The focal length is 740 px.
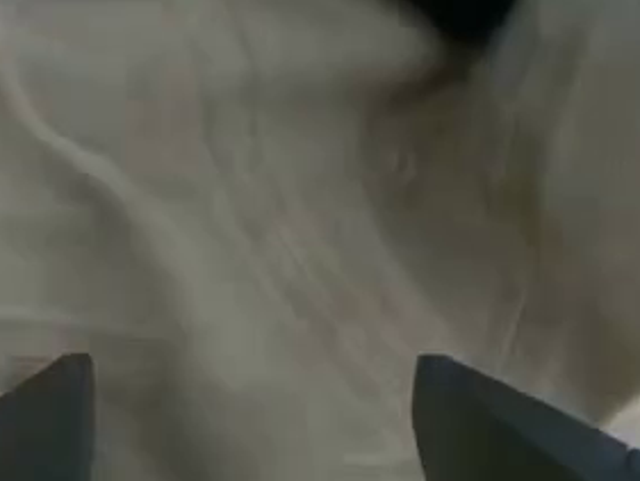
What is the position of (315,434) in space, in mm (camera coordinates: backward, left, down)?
(-150, 1, 39)

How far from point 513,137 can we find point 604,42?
0.077 feet

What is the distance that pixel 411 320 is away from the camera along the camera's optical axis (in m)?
0.16

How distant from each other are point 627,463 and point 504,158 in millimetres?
86

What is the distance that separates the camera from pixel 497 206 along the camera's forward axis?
0.15 m

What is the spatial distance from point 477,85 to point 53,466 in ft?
0.37

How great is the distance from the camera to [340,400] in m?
0.15

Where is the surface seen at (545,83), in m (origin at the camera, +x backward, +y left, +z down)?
(-0.144, -0.040, -0.029)

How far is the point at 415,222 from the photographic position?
0.528ft

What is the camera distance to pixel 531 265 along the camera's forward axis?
0.500ft

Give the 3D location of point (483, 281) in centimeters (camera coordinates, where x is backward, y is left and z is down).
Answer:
(-15.7, -3.2, 0.8)

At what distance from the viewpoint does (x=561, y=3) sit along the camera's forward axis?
5.50 inches

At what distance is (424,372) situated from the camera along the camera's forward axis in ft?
0.34

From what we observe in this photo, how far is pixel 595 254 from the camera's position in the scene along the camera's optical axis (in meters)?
0.14

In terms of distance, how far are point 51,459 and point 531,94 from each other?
0.11 metres

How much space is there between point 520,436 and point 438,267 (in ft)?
0.26

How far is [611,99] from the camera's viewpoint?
0.445 feet
